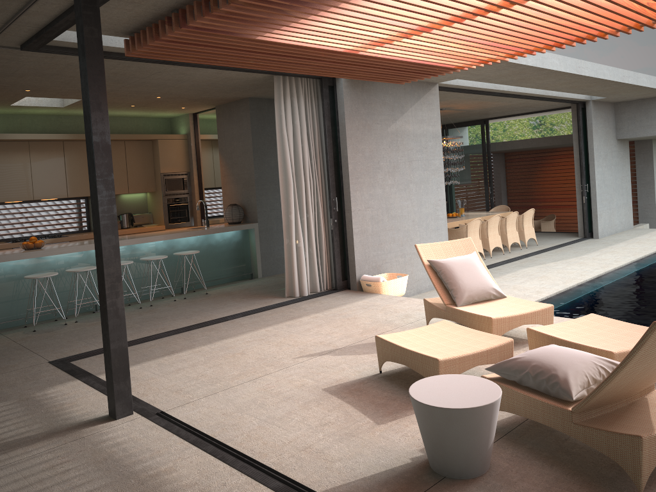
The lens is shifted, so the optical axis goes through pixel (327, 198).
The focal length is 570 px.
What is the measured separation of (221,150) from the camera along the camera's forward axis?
32.5ft

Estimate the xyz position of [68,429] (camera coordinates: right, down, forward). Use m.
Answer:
(-1.71, 1.52, 3.72)

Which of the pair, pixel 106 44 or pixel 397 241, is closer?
pixel 106 44

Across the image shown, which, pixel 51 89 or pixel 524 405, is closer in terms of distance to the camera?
pixel 524 405

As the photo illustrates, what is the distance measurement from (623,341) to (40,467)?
3783mm

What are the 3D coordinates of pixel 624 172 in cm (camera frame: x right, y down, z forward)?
(767, -68, 1463)

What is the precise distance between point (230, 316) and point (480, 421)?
14.3 feet

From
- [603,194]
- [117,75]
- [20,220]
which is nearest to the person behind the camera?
[117,75]

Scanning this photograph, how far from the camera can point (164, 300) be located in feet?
25.9

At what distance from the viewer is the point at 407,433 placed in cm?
336

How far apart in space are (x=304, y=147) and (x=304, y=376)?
12.4ft

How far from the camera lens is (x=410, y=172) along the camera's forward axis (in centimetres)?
858

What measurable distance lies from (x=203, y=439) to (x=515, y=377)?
1.90 m

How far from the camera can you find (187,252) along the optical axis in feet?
27.2

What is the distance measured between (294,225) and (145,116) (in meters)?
4.77

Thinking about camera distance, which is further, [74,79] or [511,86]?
[511,86]

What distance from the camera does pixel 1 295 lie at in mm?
6836

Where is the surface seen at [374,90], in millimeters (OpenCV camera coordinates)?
(662, -1537, 8070)

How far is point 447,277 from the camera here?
5408 mm

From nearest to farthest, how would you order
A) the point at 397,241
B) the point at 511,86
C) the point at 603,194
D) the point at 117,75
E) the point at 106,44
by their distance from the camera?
the point at 106,44 < the point at 117,75 < the point at 397,241 < the point at 511,86 < the point at 603,194

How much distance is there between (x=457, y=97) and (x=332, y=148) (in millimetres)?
4326

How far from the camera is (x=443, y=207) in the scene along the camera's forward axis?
360 inches

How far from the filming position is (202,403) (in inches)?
160
